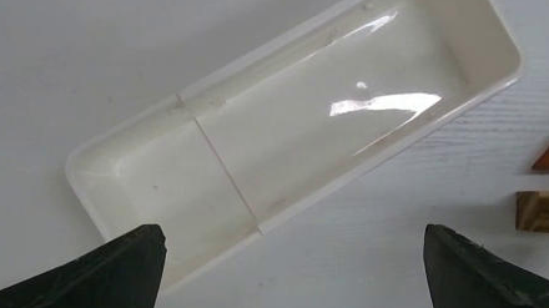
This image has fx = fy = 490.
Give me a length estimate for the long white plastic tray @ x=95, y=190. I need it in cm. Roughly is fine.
28 cm
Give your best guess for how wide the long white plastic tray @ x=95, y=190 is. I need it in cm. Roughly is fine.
10 cm
